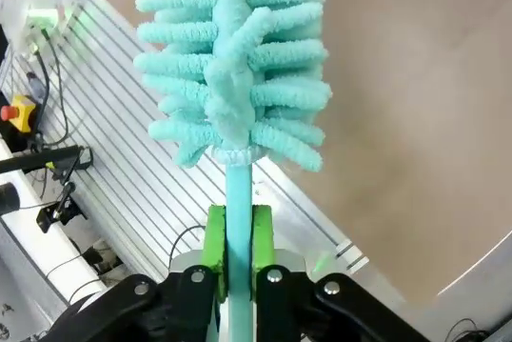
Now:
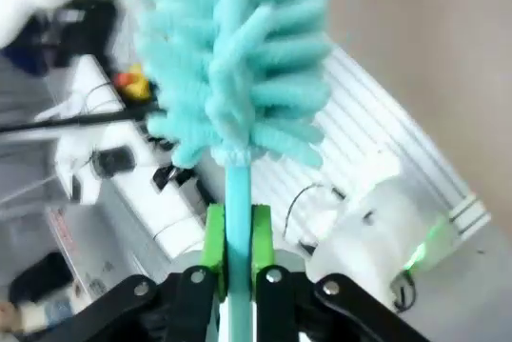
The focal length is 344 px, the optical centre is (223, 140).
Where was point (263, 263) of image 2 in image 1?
on the gripper
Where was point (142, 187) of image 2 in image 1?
[29, 226]
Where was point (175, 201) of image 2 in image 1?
[61, 241]
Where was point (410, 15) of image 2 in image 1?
hidden
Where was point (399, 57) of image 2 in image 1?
hidden
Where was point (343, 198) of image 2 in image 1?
hidden
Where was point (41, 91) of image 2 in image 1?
out of view
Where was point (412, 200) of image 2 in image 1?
[295, 239]
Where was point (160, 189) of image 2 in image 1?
[46, 229]
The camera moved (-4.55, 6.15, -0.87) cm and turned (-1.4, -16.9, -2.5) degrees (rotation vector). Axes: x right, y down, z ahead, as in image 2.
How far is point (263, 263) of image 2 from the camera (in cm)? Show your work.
In image 1: it moves with the camera, so can't triangulate
Estimated depth ≈ 10.7 cm
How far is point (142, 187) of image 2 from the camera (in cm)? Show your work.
In image 1: (29, 226)
Lens distortion: too large to triangulate
Estimated depth ≈ 91.1 cm
